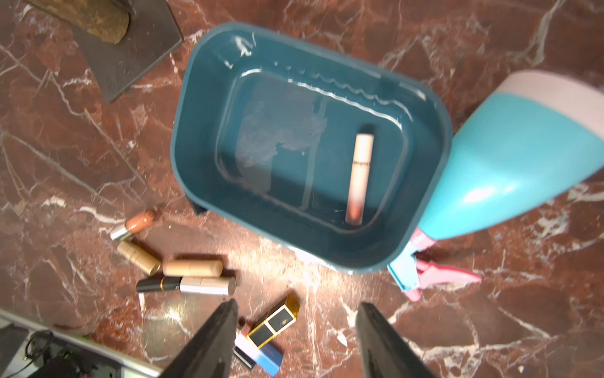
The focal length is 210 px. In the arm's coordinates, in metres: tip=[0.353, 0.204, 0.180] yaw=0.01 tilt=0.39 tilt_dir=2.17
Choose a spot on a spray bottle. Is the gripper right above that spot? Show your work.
Spray bottle: pixel (522, 156)
Going straight down, the gripper lands at: (327, 215)
Gap right in the image ≈ 0.141 m
Gap up in the image ≈ 0.065 m
Image right, in the arm's axes = (cos(yaw), sin(yaw)) = (cos(0.01), sin(0.01)) = (1.000, 0.010)
Image up, in the arm's axes = (-sin(yaw), cos(yaw)) = (-0.010, 1.000)
Move = gap right × image right + gap up × image up = 0.141 × (1.000, 0.010) + 0.065 × (-0.010, 1.000) = (0.140, 0.066) m
Target = tip + move = (0.353, 0.204) + (0.140, 0.066) = (0.493, 0.270) m
Distance to move = √(0.140² + 0.066²) = 0.155 m
Lined up (within 0.02 m)? 0.155 ≥ 0.02, so no
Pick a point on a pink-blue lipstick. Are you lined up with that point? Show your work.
Pink-blue lipstick: pixel (261, 355)
Going straight down, the gripper lands at: (327, 215)
Gap right in the image ≈ -0.082 m
Gap up in the image ≈ -0.186 m
Image right, in the arm's axes = (cos(yaw), sin(yaw)) = (cos(0.01), sin(0.01)) = (1.000, 0.010)
Image up, in the arm's axes = (-sin(yaw), cos(yaw)) = (-0.010, 1.000)
Move = gap right × image right + gap up × image up = -0.082 × (1.000, 0.010) + (-0.186) × (-0.010, 1.000) = (-0.080, -0.187) m
Target = tip + move = (0.353, 0.204) + (-0.080, -0.187) = (0.273, 0.017) m
Distance to move = √((-0.080)² + (-0.187)²) = 0.203 m
Lined up (within 0.02 m)? 0.203 ≥ 0.02, so no
